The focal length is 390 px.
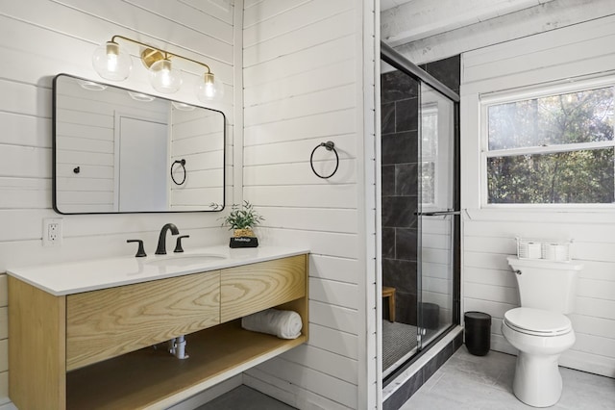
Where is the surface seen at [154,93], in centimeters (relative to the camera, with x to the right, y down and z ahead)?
(-77, -56, 195)

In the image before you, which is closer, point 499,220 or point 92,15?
point 92,15

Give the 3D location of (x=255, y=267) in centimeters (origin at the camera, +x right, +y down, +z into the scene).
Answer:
(-24, 29, 178)

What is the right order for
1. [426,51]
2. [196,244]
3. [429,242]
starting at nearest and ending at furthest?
[196,244], [429,242], [426,51]

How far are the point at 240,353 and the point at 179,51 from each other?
159cm

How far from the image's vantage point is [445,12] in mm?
2830

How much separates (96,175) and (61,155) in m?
0.17

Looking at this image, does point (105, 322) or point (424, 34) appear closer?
point (105, 322)

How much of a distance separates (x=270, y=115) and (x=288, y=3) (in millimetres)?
620

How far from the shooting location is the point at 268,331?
2035 mm

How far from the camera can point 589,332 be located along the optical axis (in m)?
2.63

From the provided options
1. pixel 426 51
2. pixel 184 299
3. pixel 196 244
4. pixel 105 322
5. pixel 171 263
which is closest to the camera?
pixel 105 322

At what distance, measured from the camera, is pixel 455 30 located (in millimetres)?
3107

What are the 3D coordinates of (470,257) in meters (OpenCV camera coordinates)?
(1.32, 0.43, 3.13)

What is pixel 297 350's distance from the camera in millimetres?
2129

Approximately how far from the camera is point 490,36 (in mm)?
2986

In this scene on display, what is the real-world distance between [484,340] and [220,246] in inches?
82.0

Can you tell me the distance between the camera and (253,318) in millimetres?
2098

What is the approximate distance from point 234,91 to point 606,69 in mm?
2437

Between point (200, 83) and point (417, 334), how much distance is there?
2163 mm

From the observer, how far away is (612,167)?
2.58 metres

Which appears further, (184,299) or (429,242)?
(429,242)

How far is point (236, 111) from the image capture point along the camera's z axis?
2.35 m
